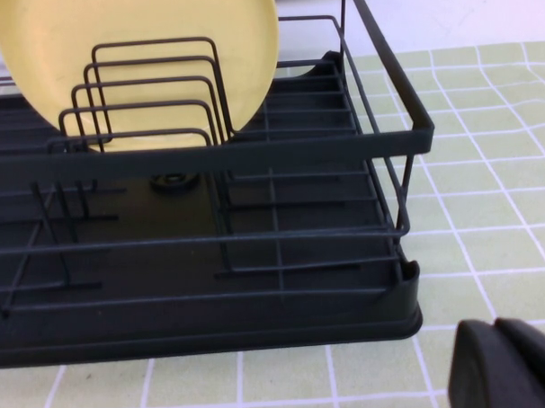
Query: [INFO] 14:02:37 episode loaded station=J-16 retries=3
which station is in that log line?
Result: The station is J-16.
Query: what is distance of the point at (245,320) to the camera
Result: I'd estimate 32.8 cm.
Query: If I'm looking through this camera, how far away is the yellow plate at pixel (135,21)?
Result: The yellow plate at pixel (135,21) sits about 40.7 cm away.
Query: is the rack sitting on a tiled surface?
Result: Yes, it's on a tiled surface.
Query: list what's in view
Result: dish rack, plate, tiled counter, part of gripper
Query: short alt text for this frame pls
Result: Pale yellow plate in a black dish rack
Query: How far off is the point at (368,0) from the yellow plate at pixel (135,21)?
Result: About 29.4 cm, straight-line.
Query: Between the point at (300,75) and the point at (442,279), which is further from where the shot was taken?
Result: My answer is the point at (300,75).
